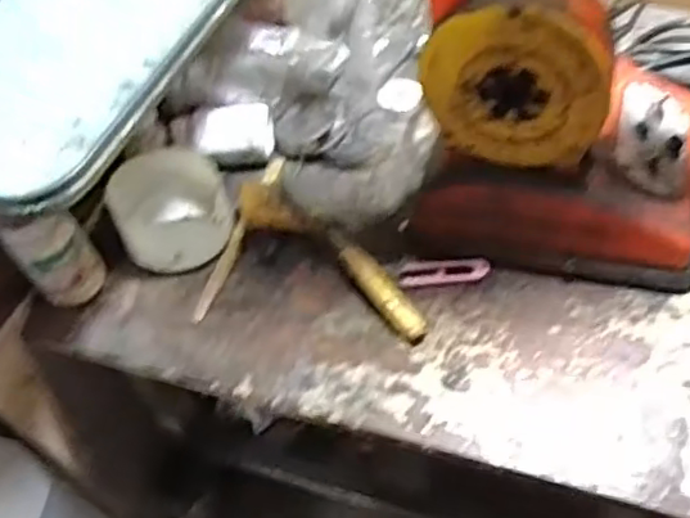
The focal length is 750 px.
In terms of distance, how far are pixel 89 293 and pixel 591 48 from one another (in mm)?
430

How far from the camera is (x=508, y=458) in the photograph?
511mm

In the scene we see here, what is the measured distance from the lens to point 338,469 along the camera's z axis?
0.867 metres

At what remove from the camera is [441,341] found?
0.576m

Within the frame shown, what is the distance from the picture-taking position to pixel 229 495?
0.858 meters

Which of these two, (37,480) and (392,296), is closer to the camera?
(392,296)

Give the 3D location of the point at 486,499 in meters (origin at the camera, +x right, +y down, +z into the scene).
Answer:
(0.157, 0.265, 0.805)

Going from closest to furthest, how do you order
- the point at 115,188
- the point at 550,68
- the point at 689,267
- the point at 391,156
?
the point at 550,68, the point at 689,267, the point at 115,188, the point at 391,156

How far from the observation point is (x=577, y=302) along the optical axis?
57.7 cm

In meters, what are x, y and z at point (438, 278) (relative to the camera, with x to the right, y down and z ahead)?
(0.079, 0.016, 0.609)

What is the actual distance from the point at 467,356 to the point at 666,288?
0.168 meters

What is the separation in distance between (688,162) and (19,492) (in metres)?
0.639

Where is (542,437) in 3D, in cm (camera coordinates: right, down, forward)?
(14.1, 12.7, 51.3)

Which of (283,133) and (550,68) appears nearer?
(550,68)

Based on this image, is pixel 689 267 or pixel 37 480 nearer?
pixel 689 267

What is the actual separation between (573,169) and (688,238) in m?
0.105

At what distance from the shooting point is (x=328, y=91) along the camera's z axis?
2.366 ft

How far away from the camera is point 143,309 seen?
63.3 centimetres

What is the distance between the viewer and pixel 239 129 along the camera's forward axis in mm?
703

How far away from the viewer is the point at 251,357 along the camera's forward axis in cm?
59.0

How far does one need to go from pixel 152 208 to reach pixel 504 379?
31.1cm

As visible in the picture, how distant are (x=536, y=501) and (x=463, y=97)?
472 mm

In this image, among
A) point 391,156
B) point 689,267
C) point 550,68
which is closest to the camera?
point 550,68
